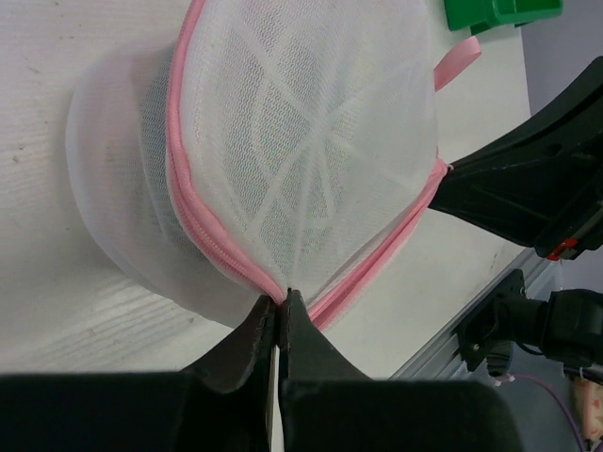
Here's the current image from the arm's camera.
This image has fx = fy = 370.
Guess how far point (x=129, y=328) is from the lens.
229 mm.

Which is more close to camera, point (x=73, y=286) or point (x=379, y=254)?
I'd say point (x=379, y=254).

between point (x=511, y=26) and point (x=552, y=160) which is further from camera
Farther: point (x=511, y=26)

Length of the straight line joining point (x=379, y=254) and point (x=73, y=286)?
They're about 173 mm apart.

